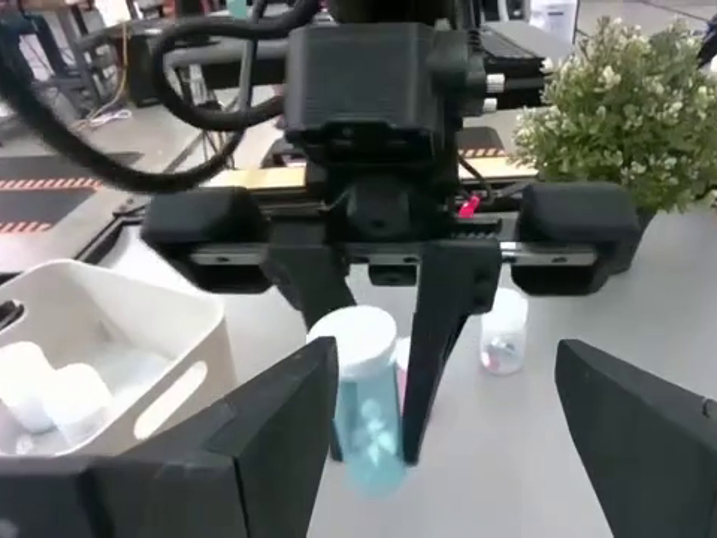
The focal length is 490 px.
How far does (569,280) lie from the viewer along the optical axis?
7.90 inches

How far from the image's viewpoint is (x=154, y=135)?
3238 mm

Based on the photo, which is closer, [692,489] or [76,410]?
[692,489]

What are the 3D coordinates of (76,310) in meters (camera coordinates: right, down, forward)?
(-0.237, 0.035, 0.433)

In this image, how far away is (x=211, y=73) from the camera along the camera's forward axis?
825 millimetres

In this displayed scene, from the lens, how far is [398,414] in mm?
158

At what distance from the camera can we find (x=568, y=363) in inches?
3.78

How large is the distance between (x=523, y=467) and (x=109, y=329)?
0.36 m

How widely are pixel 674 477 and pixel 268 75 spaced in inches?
32.32

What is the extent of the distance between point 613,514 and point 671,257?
0.47m

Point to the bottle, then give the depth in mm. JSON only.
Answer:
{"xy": [369, 411], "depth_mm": 148}

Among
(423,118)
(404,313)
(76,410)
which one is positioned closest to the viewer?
(423,118)

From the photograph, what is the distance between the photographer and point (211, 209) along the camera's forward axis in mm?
192

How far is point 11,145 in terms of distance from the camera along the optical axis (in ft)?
10.79

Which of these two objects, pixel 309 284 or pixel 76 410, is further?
pixel 76 410

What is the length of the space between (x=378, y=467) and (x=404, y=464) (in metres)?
0.01

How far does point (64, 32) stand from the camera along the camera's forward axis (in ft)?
11.65

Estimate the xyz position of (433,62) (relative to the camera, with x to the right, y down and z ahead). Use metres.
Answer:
(0.024, -0.064, 0.148)
